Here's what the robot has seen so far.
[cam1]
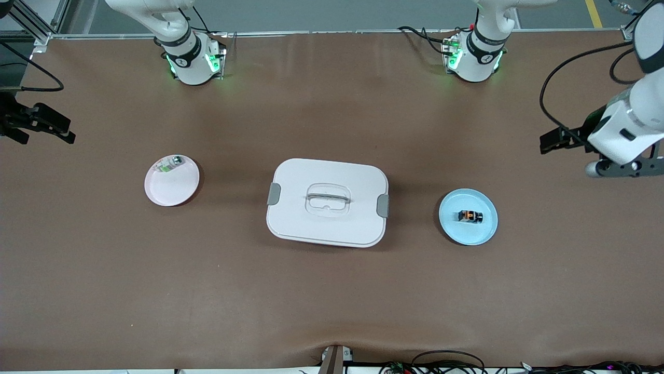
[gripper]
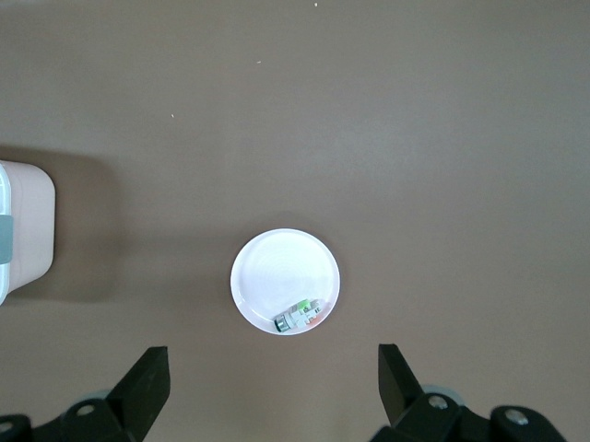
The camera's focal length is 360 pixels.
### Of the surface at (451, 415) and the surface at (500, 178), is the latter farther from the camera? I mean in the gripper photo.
yes

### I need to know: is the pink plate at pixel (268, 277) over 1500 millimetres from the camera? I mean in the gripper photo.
no

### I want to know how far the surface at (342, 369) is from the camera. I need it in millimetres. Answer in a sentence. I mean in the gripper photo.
The photo places the surface at (342, 369) at a depth of 636 millimetres.

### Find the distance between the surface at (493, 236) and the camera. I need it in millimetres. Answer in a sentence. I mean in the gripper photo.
The camera sees the surface at (493, 236) at a depth of 609 millimetres.

